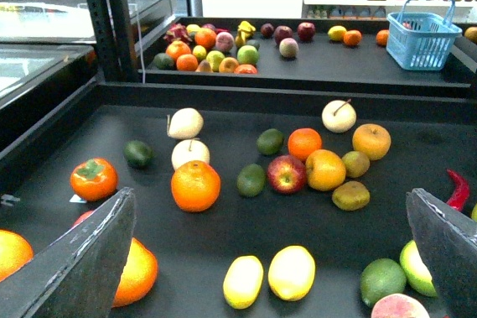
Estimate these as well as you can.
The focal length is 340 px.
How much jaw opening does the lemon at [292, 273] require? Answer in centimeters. around 7.3 centimeters
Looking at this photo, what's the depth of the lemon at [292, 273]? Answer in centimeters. around 49.8 centimeters
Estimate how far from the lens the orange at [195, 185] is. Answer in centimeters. around 62.8 centimeters
